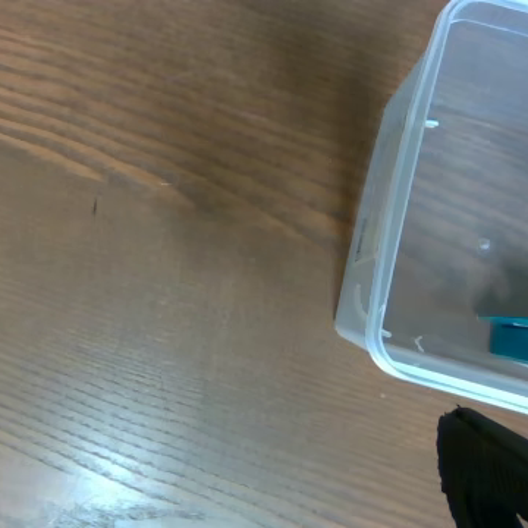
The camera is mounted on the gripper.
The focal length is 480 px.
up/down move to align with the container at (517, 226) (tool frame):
Down 4 cm.
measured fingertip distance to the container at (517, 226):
30 cm.
